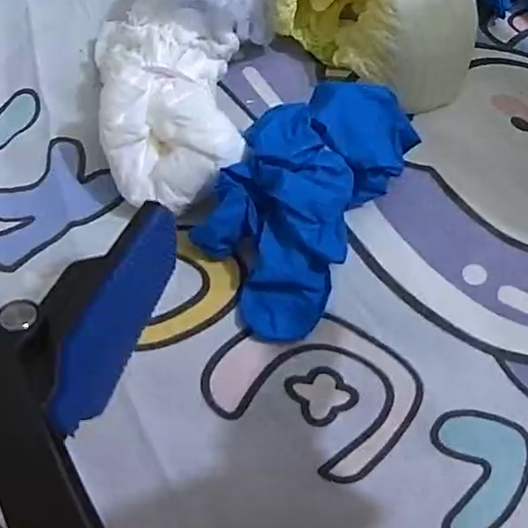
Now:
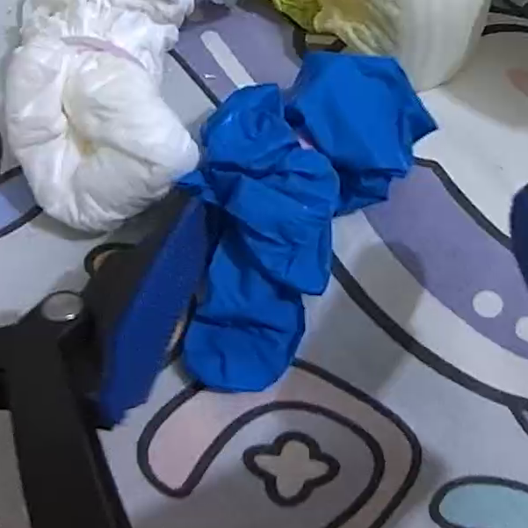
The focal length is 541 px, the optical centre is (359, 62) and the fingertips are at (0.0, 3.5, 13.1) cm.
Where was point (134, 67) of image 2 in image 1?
[201, 88]
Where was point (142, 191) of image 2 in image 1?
[207, 180]
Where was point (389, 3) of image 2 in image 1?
[392, 42]
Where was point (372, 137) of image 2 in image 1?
[375, 145]
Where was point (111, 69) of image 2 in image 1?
[184, 90]
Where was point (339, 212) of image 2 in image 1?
[351, 203]
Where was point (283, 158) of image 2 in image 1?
[312, 156]
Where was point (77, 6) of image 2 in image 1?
[151, 44]
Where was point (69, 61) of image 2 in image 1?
[152, 83]
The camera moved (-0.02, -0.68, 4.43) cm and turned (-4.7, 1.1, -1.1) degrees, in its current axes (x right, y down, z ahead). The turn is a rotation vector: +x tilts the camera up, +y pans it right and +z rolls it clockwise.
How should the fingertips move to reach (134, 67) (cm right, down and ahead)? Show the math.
Same point in image 1: (201, 88)
Lens distortion: too large to triangulate
Estimated depth ≈ 11.8 cm
Right of the camera ≈ -5.2 cm
Down from the camera ≈ 0.1 cm
From the fingertips = (right, down, depth) - fingertips = (-5.2, 0.1, 11.8) - (0.0, 3.5, 13.1) = (-5.2, -3.4, -1.3) cm
Is that point where the fingertips would close? no
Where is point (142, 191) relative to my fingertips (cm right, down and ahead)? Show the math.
Same point in image 1: (207, 180)
Lens distortion: significant, but it mostly cancels in the depth
Corrected for the turn = (207, 180) rotated by (4.7, -1.1, 1.1) degrees = (196, 132)
Disparity in y = 132 - 191 = -59 px
Pixels from centre = 132 - 62 = 70 px
Depth = (focal length * move down - pixels from centre * move ahead) / disparity = (541 * (-0.68) - 70 * 4.43) / (-59) = (-367.88 - 310.1) / (-59) = -677.98 / (-59) = 11.5 cm
Right of the camera ≈ -5.0 cm
Down from the camera ≈ 3.0 cm
From the fingertips = (right, down, depth) - fingertips = (-5.0, 3.0, 11.5) - (0.0, 3.5, 13.1) = (-5.0, -0.5, -1.6) cm
Is that point where the fingertips would close? maybe
